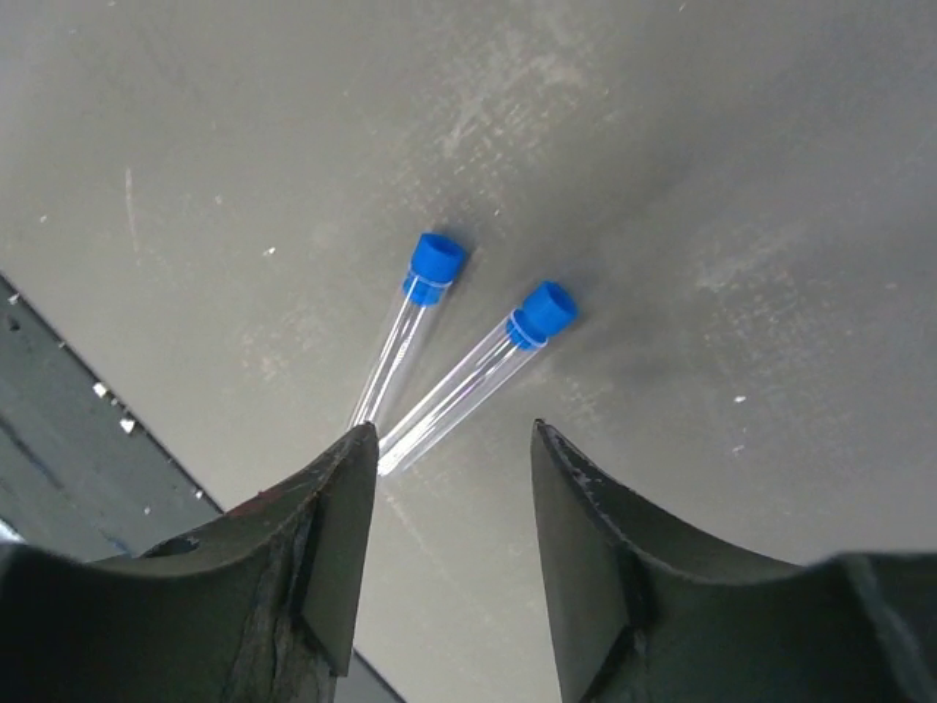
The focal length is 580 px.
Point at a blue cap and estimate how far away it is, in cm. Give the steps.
Pixel: (548, 311)
Edge pixels: (516, 343), (567, 291)
Size in the image = √((567 - 516)² + (343 - 291)²) = 73 px
Physical size ≈ 1.9 cm
Distance from the camera = focal length × physical size / size in the image = 580 × 1.9 / 73 = 15.1 cm
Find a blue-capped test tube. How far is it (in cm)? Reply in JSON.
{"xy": [437, 257], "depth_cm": 15.0}
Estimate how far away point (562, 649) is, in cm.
9.9
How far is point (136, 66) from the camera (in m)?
0.160
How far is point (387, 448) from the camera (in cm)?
19.5
